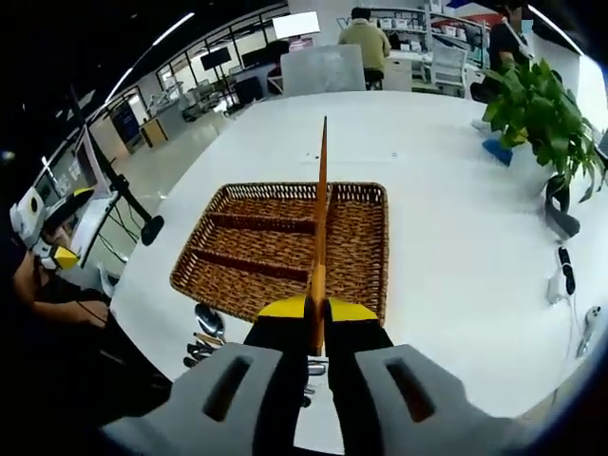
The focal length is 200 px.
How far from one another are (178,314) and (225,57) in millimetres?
4347

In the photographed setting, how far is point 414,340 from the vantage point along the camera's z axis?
0.663 ft

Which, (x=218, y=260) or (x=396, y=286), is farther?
(x=218, y=260)

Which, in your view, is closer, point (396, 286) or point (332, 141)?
point (396, 286)

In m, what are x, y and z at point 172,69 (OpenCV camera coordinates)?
(-3.920, -3.920, 3.402)

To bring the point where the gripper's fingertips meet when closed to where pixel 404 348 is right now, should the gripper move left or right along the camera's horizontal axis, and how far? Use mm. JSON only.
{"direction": "right", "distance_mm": 21}

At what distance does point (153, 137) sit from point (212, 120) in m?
1.67

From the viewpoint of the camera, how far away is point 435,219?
1.111 feet

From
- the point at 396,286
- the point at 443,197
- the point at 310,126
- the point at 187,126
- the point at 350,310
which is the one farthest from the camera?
the point at 187,126

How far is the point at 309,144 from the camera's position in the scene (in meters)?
0.56

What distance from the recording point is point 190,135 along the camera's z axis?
3.39 meters

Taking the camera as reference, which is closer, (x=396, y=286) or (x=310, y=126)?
(x=396, y=286)

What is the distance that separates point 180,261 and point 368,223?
1.163ft

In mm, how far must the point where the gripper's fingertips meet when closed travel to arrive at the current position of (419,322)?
189

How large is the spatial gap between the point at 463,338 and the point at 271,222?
0.37 metres

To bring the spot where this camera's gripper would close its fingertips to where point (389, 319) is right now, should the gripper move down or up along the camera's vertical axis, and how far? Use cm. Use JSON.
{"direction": "down", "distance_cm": 9.3}

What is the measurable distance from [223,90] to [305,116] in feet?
16.27

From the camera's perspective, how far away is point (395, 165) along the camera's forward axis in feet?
1.47

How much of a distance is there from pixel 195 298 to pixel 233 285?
7.3 centimetres

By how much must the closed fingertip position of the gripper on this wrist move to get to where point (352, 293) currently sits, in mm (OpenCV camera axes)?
(44, 62, 141)

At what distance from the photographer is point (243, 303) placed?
28.3 cm

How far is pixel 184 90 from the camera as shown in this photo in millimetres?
3943

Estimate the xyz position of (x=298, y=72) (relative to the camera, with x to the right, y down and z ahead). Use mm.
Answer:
(-86, -761, 905)

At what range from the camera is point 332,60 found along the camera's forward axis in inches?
32.84

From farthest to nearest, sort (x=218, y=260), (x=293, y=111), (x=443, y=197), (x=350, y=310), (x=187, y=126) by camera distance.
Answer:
(x=187, y=126) > (x=293, y=111) > (x=443, y=197) > (x=218, y=260) > (x=350, y=310)

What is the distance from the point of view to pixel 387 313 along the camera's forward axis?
24.2 centimetres

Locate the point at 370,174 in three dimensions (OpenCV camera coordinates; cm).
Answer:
(12.8, -8.5, 43.9)
